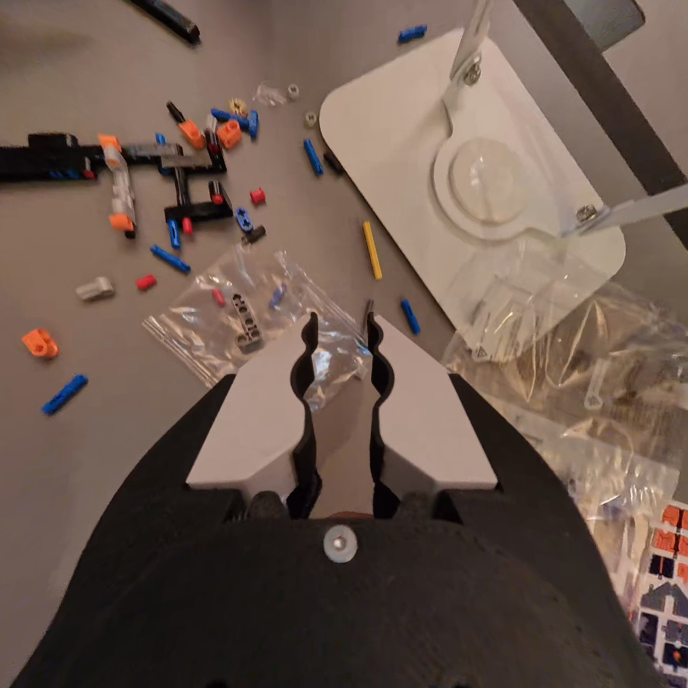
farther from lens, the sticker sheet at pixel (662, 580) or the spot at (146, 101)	the sticker sheet at pixel (662, 580)
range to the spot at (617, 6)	0.26 metres
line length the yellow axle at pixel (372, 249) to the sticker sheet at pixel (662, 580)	0.32 metres
